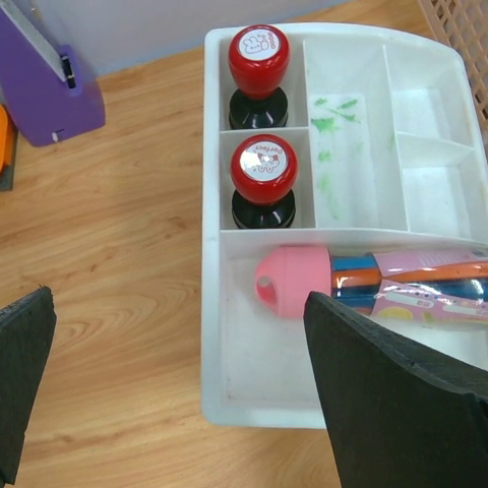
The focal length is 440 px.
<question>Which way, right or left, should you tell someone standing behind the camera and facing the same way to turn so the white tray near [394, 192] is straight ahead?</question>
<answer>right</answer>
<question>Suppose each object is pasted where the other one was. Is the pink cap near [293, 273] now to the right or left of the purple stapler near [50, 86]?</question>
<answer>left</answer>
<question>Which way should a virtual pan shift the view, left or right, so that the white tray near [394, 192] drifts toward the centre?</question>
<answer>right</answer>
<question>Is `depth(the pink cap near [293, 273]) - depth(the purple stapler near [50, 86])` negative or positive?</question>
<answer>negative</answer>
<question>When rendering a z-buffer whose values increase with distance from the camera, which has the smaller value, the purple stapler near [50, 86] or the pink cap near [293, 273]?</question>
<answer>the pink cap</answer>
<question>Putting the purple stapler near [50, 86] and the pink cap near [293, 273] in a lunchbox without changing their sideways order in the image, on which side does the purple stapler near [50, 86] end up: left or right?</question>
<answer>left</answer>
